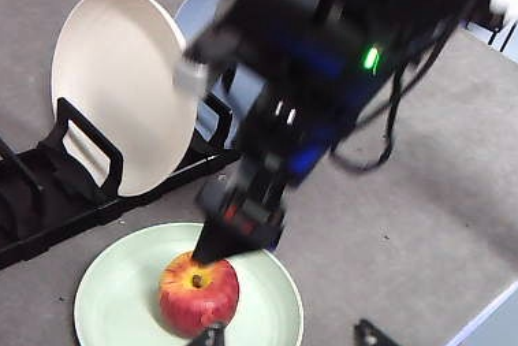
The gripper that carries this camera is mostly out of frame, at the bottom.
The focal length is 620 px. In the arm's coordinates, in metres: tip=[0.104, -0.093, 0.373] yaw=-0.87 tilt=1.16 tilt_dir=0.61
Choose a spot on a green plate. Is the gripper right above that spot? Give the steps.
Green plate: at (126, 342)
Spot straight below the gripper: below the picture
Error right in the picture: about -0.067 m
Error up in the picture: about 0.233 m
Picture right, in the arm's axes = (cos(yaw), sin(yaw)) = (cos(-0.87), sin(-0.87)) = (0.645, -0.764)
Picture up, in the arm's axes = (-sin(yaw), cos(yaw)) = (0.764, 0.645)
Move = error right * picture right + error up * picture up = -0.067 * (0.645, -0.764) + 0.233 * (0.764, 0.645) = (0.135, 0.201) m
Target = tip + move = (0.104, -0.093) + (0.135, 0.201) = (0.239, 0.108) m
Length of the move = sqrt(0.135^2 + 0.201^2) = 0.242 m
Lined up (within 0.02 m)? 0.242 >= 0.02, so no
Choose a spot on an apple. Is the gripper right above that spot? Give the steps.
Apple: at (200, 294)
Spot straight below the gripper: below the picture
Error right in the picture: about -0.011 m
Error up in the picture: about 0.250 m
Picture right, in the arm's axes = (cos(yaw), sin(yaw)) = (cos(-0.87), sin(-0.87)) = (0.645, -0.764)
Picture up, in the arm's axes = (-sin(yaw), cos(yaw)) = (0.764, 0.645)
Move = error right * picture right + error up * picture up = -0.011 * (0.645, -0.764) + 0.250 * (0.764, 0.645) = (0.184, 0.170) m
Target = tip + move = (0.104, -0.093) + (0.184, 0.170) = (0.288, 0.077) m
Length of the move = sqrt(0.184^2 + 0.170^2) = 0.251 m
Lined up (within 0.02 m)? 0.251 >= 0.02, so no
